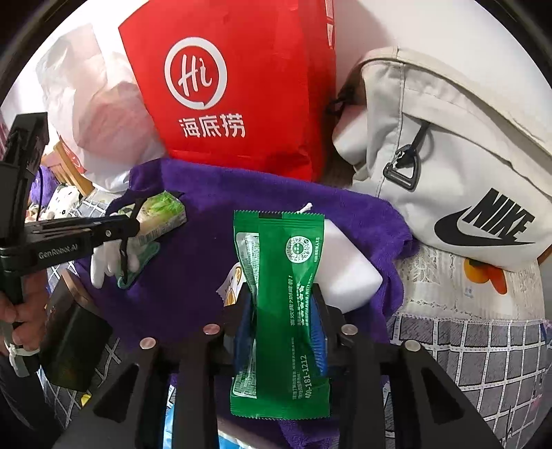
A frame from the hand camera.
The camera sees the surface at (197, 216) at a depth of 9.5 in.
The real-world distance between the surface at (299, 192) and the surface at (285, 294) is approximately 5.2 in.
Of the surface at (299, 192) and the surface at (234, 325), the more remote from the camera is the surface at (299, 192).
